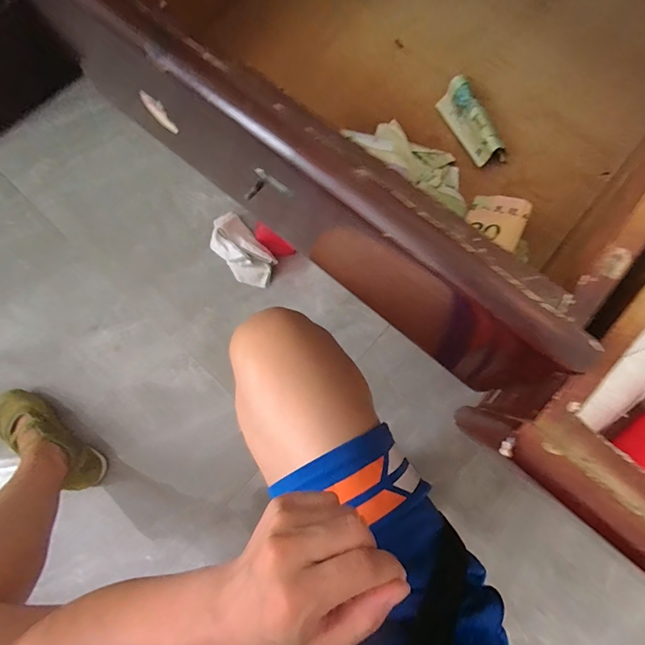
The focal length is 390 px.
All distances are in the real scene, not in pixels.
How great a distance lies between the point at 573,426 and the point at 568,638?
77.9 centimetres

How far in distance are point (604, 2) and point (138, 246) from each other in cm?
87.4

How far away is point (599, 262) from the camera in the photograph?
5.77 inches

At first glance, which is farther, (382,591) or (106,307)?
(106,307)

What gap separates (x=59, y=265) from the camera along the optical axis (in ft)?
3.01

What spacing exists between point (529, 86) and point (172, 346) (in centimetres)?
74.8

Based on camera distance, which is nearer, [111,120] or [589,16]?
[589,16]

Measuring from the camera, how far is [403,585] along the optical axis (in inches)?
8.20

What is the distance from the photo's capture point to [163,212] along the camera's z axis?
935mm

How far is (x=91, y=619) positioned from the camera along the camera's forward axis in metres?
0.28

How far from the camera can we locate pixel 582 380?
153 millimetres

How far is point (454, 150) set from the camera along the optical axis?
28.5 centimetres

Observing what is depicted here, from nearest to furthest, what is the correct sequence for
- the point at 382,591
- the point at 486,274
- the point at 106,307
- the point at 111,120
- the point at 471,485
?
the point at 486,274, the point at 382,591, the point at 471,485, the point at 106,307, the point at 111,120

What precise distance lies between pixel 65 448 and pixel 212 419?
0.823 feet

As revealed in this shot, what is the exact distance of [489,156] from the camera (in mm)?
266

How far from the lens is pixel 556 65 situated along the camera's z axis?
297mm

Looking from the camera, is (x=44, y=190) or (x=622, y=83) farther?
(x=44, y=190)

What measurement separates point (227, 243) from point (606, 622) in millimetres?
999

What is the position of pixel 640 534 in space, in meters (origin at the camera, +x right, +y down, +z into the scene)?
(0.115, 0.077, 0.129)

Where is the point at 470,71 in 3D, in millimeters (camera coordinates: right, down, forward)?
(116, -195, 298)

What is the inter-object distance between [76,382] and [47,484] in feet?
0.78

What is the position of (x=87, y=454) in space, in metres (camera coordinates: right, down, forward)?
(-0.416, 0.238, 0.717)

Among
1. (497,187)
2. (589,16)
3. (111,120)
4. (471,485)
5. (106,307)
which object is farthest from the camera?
(111,120)
